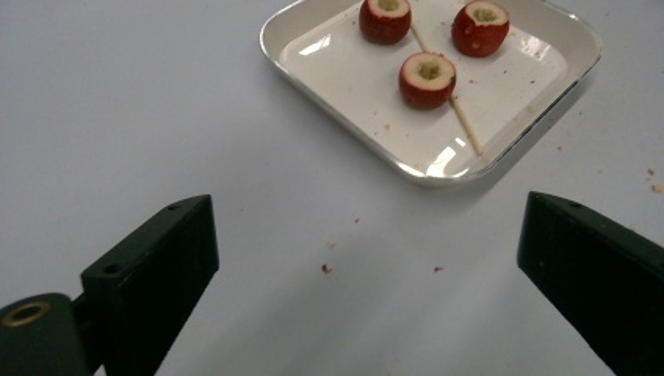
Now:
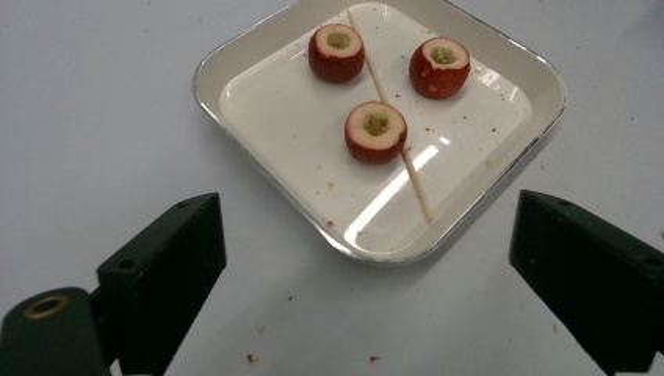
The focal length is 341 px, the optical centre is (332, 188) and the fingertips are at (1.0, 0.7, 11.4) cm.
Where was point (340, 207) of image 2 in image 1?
[397, 145]
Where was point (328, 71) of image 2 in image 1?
[378, 32]
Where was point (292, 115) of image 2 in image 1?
[346, 71]
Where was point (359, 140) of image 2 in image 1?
[414, 82]
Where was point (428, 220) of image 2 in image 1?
[478, 154]
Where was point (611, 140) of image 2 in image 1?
[645, 89]
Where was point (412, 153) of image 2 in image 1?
[459, 101]
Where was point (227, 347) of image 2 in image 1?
[303, 260]
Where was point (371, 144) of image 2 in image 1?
[426, 86]
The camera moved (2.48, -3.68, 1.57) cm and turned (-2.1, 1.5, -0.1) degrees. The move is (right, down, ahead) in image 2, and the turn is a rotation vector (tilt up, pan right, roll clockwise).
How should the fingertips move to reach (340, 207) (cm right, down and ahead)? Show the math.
Same point in image 1: (397, 145)
Lens distortion: small
With the camera's turn undone = (397, 145) rotated by (2.1, -1.5, 0.1) degrees = (388, 133)
Disparity in y = 133 - 207 = -74 px
Pixels from centre = 133 - 188 = -55 px
Depth = (focal length * move down - pixels from centre * move ahead) / disparity = (341 * (-3.68) - (-55) * 1.57) / (-74) = (-1254.88 - (-86.35)) / (-74) = -1168.53 / (-74) = 15.8 cm
Right of the camera = (x - centre x) * depth / focal length = (340 - 332) * 15.8 / 341 = 0.4 cm
Down from the camera = (y - centre y) * depth / focal length = (207 - 188) * 15.8 / 341 = 0.9 cm
Offset = (right, down, depth) - fingertips = (0.4, 0.9, 15.8) - (1.0, 0.7, 11.4) = (-0.6, 0.2, 4.4) cm
Would closing now pinch that exact spot? no
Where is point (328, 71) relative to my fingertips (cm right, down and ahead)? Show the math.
Same point in image 1: (378, 32)
Lens distortion: small
With the camera's turn undone = (378, 32) rotated by (2.1, -1.5, 0.1) degrees = (370, 17)
Disparity in y = 17 - 71 = -54 px
Pixels from centre = 17 - 188 = -171 px
Depth = (focal length * move down - pixels from centre * move ahead) / disparity = (341 * (-3.68) - (-171) * 1.57) / (-54) = (-1254.88 - (-268.47)) / (-54) = -986.41 / (-54) = 18.3 cm
Right of the camera = (x - centre x) * depth / focal length = (328 - 332) * 18.3 / 341 = -0.2 cm
Down from the camera = (y - centre y) * depth / focal length = (71 - 188) * 18.3 / 341 = -6.3 cm
Offset = (right, down, depth) - fingertips = (-0.2, -6.3, 18.3) - (1.0, 0.7, 11.4) = (-1.2, -7.0, 6.9) cm
Would closing now pinch that exact spot? no
